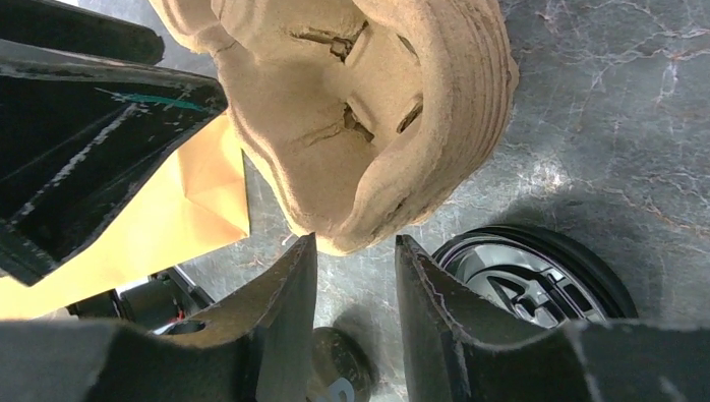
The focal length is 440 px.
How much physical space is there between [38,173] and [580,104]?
177 mm

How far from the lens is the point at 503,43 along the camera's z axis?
12.4 cm

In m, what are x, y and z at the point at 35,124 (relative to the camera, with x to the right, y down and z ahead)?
(-0.086, -0.020, 0.117)

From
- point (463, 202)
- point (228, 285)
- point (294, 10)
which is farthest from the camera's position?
point (228, 285)

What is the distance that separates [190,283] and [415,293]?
0.513 metres

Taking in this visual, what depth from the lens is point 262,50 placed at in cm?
17.7

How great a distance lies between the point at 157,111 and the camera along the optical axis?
0.142 metres

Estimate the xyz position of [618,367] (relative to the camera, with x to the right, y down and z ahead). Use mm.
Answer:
(19, 12, 32)

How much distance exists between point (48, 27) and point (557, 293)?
207 mm

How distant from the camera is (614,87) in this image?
0.487 ft

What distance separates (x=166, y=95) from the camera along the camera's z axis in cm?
14.1

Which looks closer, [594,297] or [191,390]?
[191,390]

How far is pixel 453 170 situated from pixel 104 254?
281 millimetres

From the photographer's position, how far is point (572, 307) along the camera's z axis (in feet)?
0.529

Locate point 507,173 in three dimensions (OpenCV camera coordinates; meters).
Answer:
(0.065, -0.012, 0.188)

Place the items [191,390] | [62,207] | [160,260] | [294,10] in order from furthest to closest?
[160,260]
[294,10]
[62,207]
[191,390]

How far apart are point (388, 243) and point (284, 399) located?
17.4 centimetres

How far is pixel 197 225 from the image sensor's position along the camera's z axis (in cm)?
34.7

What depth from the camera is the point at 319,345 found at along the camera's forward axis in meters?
0.299

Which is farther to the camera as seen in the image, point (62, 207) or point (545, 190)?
point (545, 190)

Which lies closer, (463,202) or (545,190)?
(545,190)

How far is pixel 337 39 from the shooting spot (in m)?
0.183
